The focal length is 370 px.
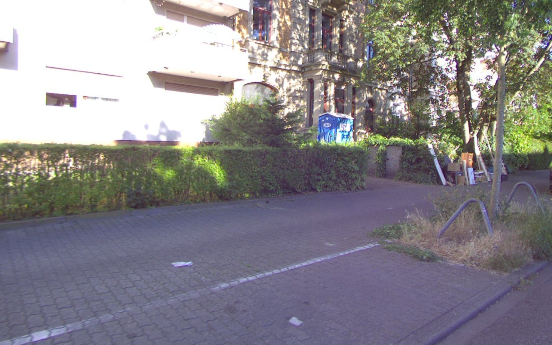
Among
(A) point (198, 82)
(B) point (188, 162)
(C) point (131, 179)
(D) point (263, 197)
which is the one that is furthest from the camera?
(A) point (198, 82)

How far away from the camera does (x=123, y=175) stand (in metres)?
6.51

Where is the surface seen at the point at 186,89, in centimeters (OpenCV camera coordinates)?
(-366, -328, 1501)

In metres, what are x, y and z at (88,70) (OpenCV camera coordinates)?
(-6.43, -3.36, 12.58)

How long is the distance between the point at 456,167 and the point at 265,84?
9180 mm

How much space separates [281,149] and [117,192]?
3705 mm

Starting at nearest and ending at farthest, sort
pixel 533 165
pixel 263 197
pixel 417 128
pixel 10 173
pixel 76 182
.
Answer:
pixel 10 173
pixel 76 182
pixel 263 197
pixel 533 165
pixel 417 128

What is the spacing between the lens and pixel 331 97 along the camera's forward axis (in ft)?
60.8

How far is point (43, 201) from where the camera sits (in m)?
5.82

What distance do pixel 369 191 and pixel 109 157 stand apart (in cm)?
677

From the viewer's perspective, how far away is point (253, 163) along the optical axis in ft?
26.6

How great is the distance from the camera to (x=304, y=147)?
9.46 m

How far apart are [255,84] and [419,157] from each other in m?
8.05

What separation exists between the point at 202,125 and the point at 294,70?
569 centimetres

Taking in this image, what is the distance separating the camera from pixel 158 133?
14264mm

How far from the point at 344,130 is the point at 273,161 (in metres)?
8.48

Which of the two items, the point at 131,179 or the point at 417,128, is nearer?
the point at 131,179

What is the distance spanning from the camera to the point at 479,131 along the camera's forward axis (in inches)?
587

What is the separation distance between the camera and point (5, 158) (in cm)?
538

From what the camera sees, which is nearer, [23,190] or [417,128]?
[23,190]

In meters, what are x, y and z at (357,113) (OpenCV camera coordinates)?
(4.45, -3.07, 20.12)

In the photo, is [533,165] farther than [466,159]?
Yes

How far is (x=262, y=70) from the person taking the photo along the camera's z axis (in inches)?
668
